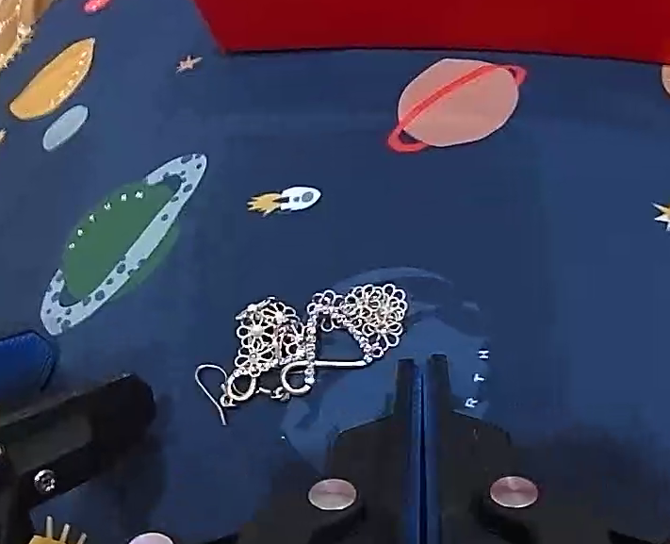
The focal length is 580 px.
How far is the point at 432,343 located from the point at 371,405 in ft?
0.07

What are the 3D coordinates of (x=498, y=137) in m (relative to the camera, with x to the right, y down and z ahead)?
(0.045, -0.037, 0.153)

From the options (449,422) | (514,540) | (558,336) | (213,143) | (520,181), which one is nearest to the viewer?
(514,540)

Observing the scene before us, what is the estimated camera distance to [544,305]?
0.13m

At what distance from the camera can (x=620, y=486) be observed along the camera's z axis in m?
0.10

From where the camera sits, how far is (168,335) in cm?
15.7

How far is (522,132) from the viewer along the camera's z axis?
0.15 m

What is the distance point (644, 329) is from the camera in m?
0.12

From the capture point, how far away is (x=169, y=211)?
18.0 cm

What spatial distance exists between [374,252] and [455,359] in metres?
0.04

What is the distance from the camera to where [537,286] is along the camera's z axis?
0.13 meters

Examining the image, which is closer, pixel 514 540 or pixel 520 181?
pixel 514 540

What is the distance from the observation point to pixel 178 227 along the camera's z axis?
176 mm

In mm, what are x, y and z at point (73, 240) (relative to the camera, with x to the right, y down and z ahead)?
(-92, -10, 190)

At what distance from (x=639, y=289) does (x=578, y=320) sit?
0.02 meters

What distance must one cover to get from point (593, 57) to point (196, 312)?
0.14 m

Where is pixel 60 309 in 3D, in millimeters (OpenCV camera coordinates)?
(-90, 13, 176)

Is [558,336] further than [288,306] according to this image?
No

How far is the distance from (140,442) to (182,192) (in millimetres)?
79

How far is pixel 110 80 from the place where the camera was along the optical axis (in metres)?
0.23

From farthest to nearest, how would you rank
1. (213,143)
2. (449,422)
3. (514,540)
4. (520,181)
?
1. (213,143)
2. (520,181)
3. (449,422)
4. (514,540)

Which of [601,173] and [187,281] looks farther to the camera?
[187,281]

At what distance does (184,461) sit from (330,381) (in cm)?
4.3
